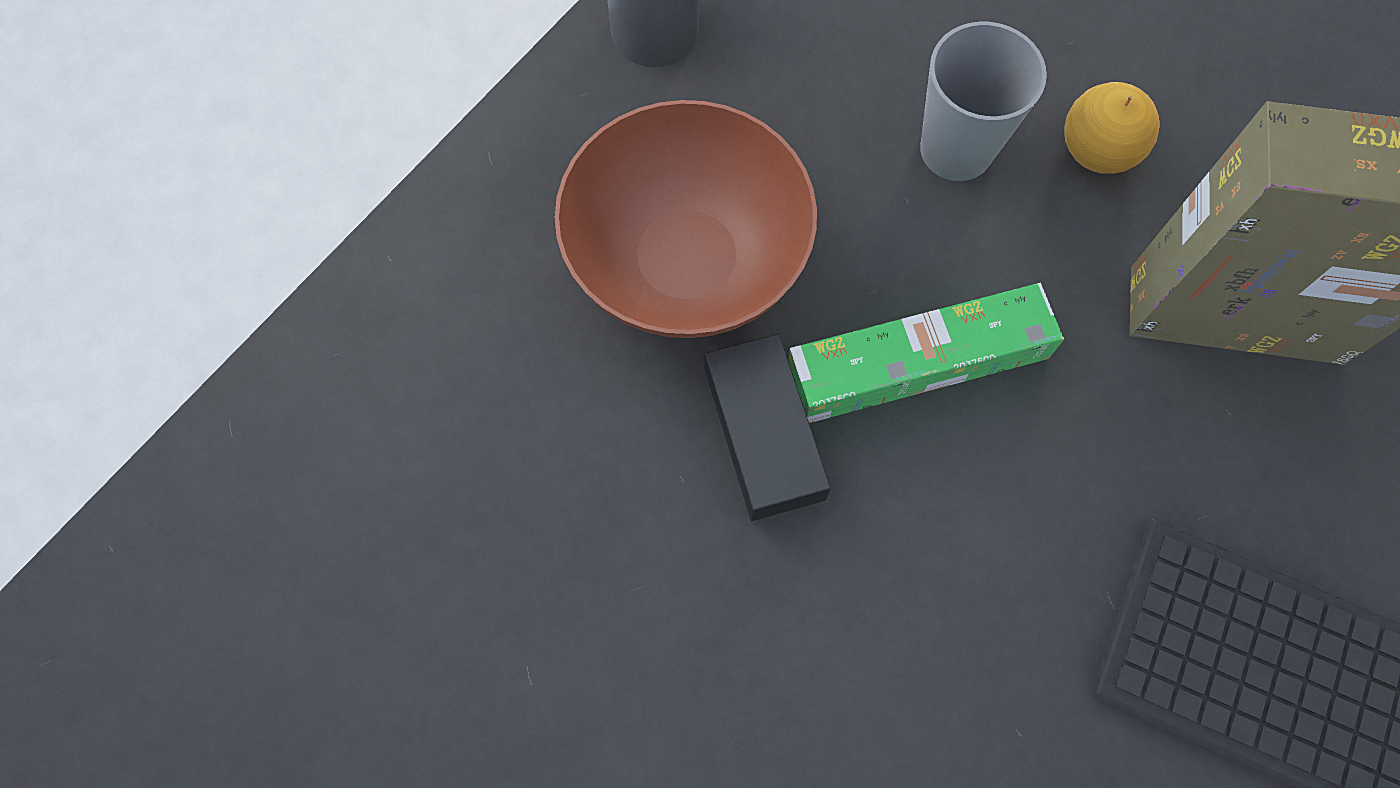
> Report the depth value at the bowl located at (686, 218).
882 mm
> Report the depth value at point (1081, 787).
749 mm
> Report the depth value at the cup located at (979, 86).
876 mm
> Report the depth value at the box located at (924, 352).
808 mm
